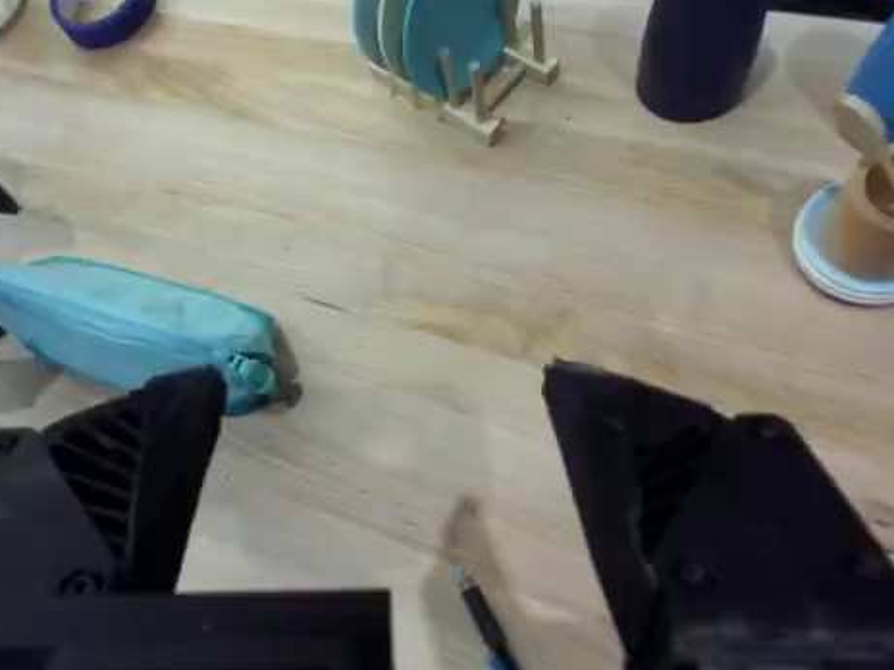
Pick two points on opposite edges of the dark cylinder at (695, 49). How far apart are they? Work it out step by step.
True span ≈ 7.3 cm
Endpoints: (644, 34), (751, 67)
Span in pixels = sqrt((751 - 644)^2 + (67 - 34)^2) = 112 px
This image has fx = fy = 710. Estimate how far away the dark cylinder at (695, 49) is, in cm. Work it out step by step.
Distance from the camera = focal length * true span / span in pixels = 710 * 7.3 / 112 = 46.3 cm
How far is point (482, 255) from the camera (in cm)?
49.9
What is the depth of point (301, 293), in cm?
52.0
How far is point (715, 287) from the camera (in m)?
0.453
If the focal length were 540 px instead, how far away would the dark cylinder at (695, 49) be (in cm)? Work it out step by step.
Distance from the camera = focal length * true span / span in pixels = 540 * 7.3 / 112 = 35.2 cm
